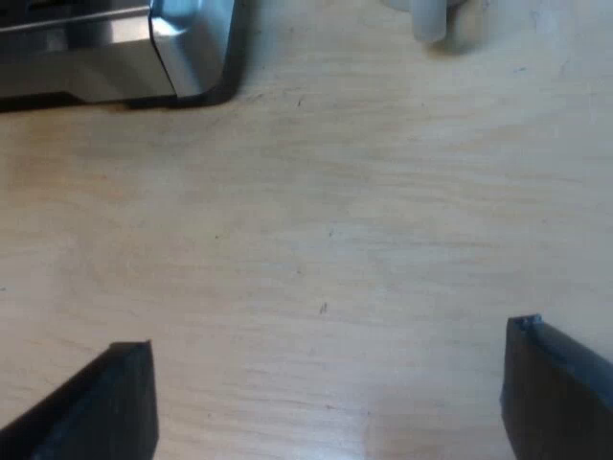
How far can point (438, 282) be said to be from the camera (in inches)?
10.36

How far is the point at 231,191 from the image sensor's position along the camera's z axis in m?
0.310

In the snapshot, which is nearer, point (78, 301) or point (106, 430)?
point (106, 430)

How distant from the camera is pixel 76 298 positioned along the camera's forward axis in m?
0.308

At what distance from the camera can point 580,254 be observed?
25.3cm

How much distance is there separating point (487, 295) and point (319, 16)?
0.623 ft

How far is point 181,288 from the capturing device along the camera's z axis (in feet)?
0.966

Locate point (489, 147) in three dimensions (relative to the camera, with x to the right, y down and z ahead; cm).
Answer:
(8.4, -4.5, 28.2)

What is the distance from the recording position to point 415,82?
1.008ft

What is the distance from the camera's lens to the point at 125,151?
33.8 cm

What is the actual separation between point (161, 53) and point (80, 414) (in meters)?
0.252

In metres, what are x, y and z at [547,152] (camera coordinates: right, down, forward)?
(0.108, -0.041, 0.274)

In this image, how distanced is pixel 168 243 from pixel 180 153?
0.055 meters

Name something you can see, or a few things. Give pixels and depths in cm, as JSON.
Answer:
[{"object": "wooden counter", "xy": [316, 192], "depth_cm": 29.7}, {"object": "espresso machine", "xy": [187, 43], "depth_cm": 29.6}]

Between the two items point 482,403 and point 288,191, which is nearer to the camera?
point 482,403

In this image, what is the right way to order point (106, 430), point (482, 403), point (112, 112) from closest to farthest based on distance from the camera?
point (106, 430) < point (482, 403) < point (112, 112)

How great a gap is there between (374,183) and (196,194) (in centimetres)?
9.7

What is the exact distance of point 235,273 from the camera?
0.290 m
